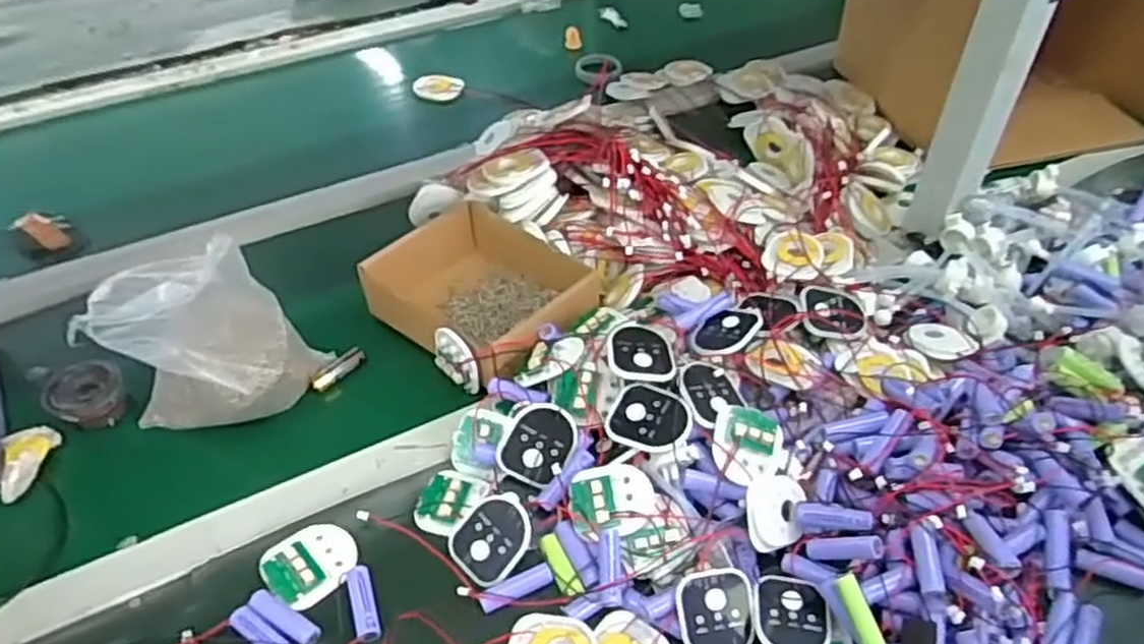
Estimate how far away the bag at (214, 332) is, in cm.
56.7
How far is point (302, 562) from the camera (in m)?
0.521
